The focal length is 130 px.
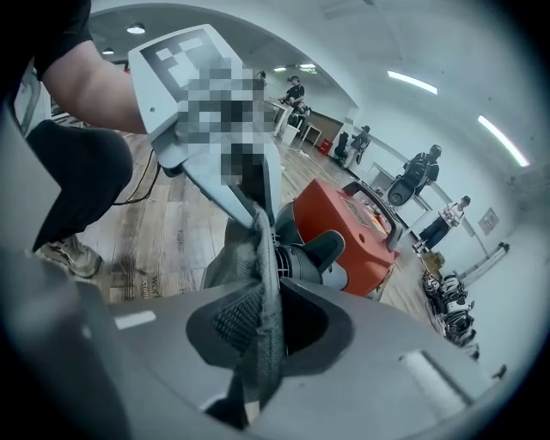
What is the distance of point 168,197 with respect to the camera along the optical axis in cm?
54.4

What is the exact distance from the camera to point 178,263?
0.387 m

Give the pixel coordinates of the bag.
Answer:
(232,258)

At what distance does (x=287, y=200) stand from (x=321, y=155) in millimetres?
3375

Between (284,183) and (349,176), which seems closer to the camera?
(284,183)

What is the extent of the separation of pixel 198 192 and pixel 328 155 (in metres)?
4.699

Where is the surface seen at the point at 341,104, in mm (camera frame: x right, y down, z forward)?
(2399, -4071, 3522)

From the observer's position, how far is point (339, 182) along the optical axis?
7.414 ft

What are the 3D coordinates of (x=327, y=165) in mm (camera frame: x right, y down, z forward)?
(1277, -1245, 2922)

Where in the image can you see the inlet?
[302,258]

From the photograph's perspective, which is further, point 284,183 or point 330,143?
point 330,143

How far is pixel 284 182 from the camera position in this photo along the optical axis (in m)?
1.177

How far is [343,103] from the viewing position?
3.464 metres

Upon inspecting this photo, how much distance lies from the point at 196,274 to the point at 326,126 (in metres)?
5.630

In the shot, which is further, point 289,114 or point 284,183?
point 289,114

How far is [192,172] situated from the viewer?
9.6 cm

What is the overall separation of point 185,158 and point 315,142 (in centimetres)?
553.8

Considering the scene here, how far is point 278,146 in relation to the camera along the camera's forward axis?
6.958 feet

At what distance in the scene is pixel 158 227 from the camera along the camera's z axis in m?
0.429
